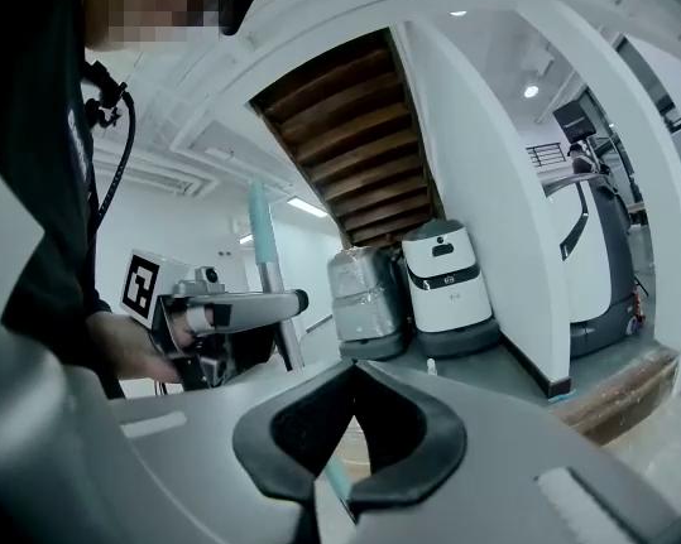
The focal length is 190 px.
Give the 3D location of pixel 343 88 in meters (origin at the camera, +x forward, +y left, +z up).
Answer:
(1.215, 0.011, 1.532)

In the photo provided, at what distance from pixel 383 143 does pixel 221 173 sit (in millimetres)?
1816

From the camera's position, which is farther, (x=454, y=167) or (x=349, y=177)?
(x=349, y=177)

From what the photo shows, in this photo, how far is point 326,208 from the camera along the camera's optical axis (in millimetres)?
2208

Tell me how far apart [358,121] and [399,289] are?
167.0 cm

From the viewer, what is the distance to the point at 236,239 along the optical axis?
246.3cm

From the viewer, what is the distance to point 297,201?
2.978m

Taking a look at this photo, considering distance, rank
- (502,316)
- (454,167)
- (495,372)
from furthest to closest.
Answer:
1. (454,167)
2. (502,316)
3. (495,372)

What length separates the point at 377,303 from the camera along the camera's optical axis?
167.7cm

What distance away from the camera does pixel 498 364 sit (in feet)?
3.116

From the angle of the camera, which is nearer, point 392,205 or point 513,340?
point 513,340

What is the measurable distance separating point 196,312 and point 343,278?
1.590 m

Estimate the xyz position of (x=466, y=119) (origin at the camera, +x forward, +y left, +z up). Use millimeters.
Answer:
(739, -684, 848)

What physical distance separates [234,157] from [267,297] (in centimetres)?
217.6

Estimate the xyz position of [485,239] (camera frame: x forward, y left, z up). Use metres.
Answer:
(1.111, -1.016, 0.226)

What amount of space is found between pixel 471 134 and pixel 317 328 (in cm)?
335.6

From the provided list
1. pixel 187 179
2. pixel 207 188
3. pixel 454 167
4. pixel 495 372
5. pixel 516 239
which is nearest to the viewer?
pixel 516 239

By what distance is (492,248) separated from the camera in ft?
3.397

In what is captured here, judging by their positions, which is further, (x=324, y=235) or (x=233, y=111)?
(x=324, y=235)

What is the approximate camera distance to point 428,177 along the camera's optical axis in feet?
5.791

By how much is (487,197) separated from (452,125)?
0.563 metres

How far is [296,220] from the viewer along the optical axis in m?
3.590

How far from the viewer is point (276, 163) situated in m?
2.166
